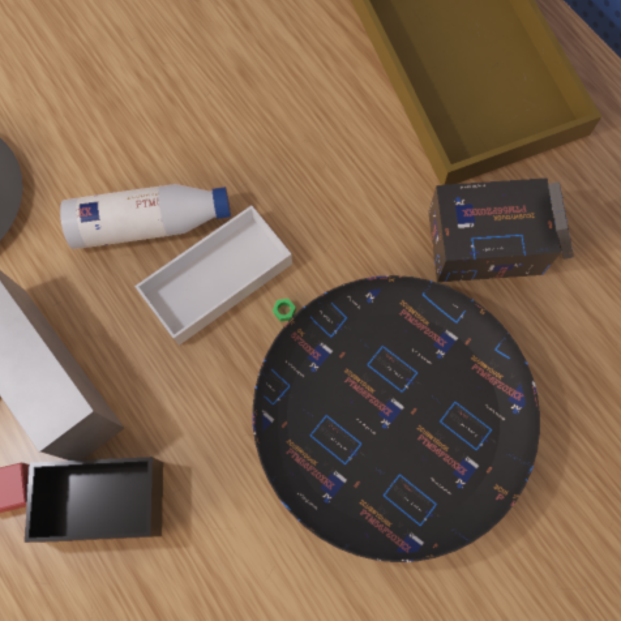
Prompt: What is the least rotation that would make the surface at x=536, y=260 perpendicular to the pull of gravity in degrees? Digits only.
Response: 89

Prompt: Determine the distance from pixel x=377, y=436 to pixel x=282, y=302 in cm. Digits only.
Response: 15.6

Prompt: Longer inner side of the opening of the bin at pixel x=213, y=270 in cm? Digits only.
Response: 13.2

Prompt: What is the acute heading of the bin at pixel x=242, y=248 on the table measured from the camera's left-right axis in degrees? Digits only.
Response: 37

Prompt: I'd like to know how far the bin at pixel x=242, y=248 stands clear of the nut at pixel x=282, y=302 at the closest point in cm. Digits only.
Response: 2.4

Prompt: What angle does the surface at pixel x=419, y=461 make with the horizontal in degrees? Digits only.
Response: 0

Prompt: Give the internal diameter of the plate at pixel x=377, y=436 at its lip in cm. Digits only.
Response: 25.2

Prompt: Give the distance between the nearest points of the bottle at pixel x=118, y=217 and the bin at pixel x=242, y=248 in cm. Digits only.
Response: 0.5

